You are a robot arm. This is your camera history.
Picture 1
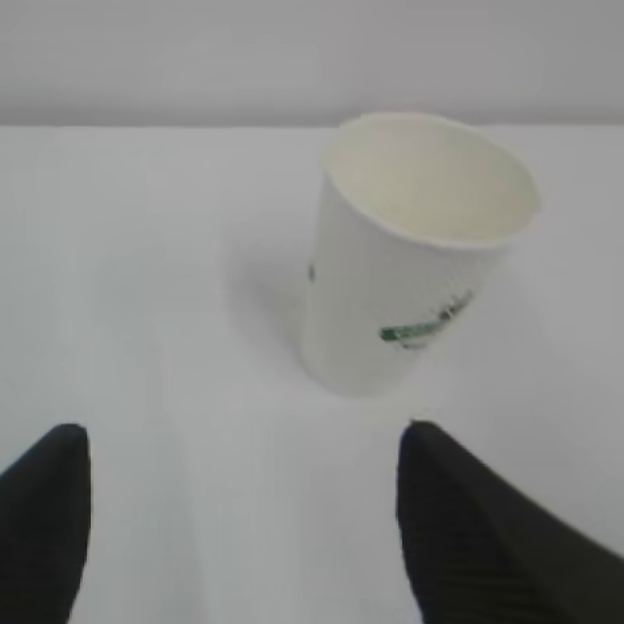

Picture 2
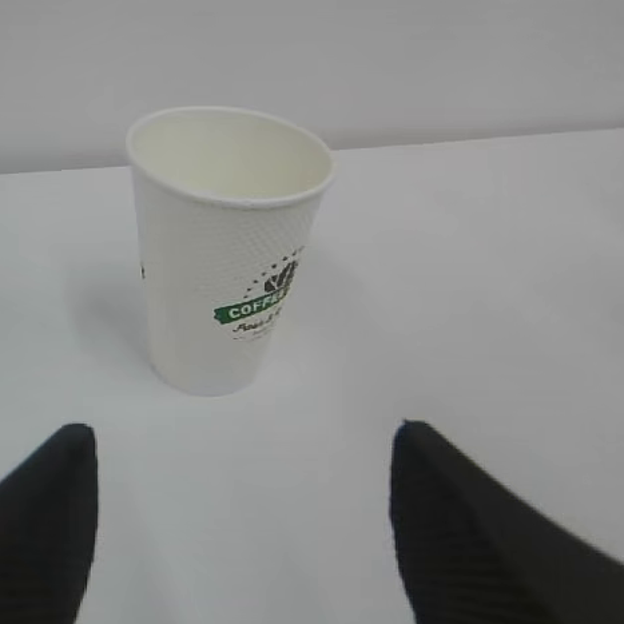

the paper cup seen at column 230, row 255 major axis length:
12.7 centimeters
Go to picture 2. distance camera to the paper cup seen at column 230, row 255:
25.6 centimeters
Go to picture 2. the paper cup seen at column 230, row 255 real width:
7.1 centimeters
